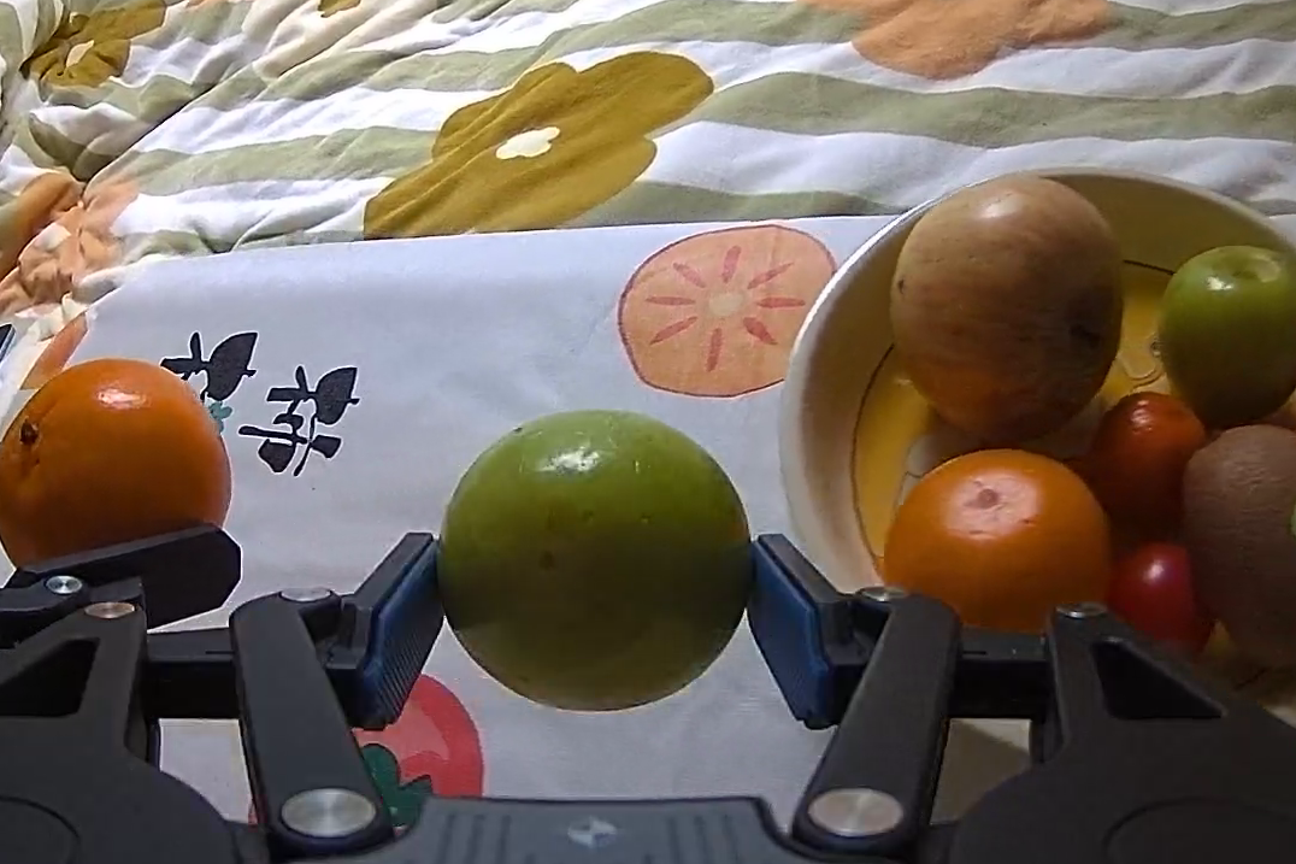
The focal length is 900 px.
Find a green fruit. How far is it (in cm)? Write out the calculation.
Position in the image: (591, 542)
Opposite edges: (440, 560), (750, 560)
Apparent size = 750 − 440 = 310 px
Physical size ≈ 4.5 cm
Depth = focal length × physical size / apparent size = 900 × 4.5 / 310 = 13.1 cm
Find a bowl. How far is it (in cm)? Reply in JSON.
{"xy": [860, 433], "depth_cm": 26.5}
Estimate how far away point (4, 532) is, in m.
0.164
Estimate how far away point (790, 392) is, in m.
0.249
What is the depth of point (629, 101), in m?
0.732
